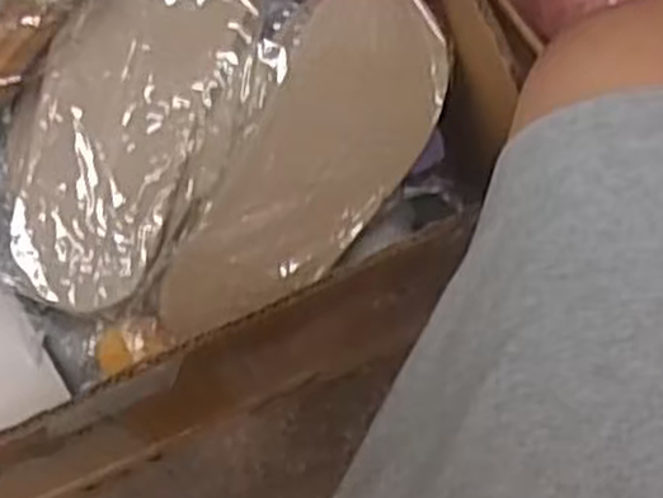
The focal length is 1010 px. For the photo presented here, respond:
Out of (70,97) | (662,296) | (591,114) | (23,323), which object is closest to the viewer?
(662,296)

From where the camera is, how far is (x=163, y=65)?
0.590 m

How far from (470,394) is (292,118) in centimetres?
24.5

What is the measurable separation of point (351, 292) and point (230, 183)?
0.322 feet

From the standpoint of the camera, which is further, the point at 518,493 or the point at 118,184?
the point at 118,184

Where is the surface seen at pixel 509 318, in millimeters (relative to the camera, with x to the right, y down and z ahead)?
(71, 27, 401)

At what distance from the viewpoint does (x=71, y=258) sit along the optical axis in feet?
1.923

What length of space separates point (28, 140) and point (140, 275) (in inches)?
3.98

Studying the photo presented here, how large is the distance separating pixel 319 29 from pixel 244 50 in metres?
0.047

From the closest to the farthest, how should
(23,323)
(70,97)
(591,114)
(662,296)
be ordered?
(662,296), (591,114), (70,97), (23,323)

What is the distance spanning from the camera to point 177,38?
59.1 centimetres

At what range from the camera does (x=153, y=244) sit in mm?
595

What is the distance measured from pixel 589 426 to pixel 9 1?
1.187ft

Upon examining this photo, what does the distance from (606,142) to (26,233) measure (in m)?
0.343

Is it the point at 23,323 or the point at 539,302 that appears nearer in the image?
the point at 539,302

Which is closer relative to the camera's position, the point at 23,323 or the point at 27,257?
the point at 27,257

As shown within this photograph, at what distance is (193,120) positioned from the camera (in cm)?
59.3

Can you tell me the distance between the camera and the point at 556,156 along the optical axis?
0.398 meters

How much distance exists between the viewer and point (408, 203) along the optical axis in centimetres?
68.7

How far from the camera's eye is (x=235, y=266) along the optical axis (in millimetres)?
616

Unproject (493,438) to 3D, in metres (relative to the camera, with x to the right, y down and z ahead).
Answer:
(0.063, 0.074, 0.395)

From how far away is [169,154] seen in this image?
59.0 centimetres

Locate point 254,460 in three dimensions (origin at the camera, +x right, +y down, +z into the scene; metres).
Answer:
(-0.072, 0.197, 0.940)
